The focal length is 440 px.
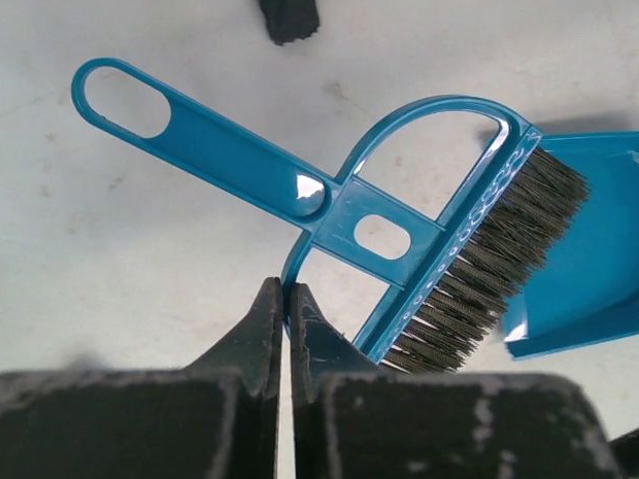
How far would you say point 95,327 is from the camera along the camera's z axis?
0.225 metres

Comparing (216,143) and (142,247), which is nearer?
(216,143)

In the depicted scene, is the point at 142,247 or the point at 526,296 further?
the point at 526,296

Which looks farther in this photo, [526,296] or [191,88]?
[526,296]

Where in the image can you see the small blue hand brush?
(392, 233)

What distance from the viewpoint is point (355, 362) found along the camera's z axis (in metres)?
0.083

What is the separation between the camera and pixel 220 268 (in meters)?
0.234

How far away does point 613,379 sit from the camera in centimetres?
29.3

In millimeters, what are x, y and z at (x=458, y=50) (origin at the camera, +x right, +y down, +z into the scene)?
(76, -104, 248)

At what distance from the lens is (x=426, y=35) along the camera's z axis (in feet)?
0.797

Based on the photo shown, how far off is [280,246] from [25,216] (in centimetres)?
13.0

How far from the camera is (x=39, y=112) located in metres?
0.208

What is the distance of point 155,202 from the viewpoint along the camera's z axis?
0.734 ft

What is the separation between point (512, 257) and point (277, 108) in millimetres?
138

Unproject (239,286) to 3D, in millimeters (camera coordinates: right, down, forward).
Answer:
(-43, 26, 238)

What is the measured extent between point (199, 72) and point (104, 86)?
0.047 m

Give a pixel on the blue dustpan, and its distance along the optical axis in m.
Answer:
(618,238), 0.279 m

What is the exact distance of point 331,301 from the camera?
249 millimetres

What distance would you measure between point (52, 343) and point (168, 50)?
0.530ft
